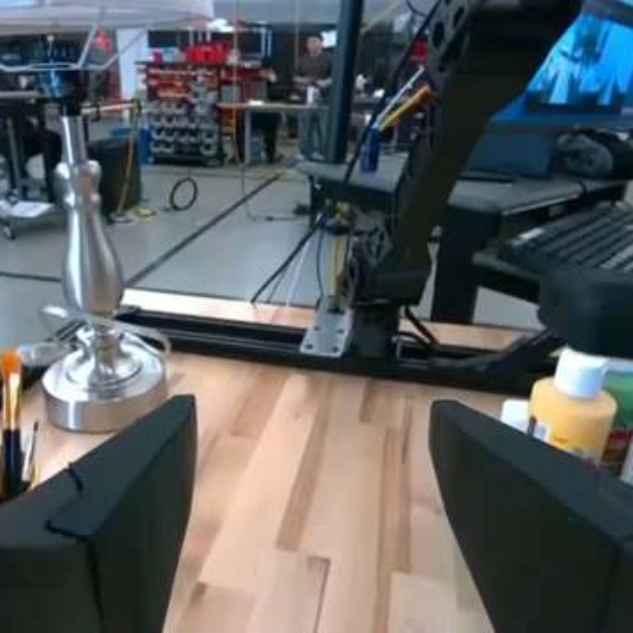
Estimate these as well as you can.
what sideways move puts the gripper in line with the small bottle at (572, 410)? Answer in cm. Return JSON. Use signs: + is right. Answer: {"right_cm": 18.1}
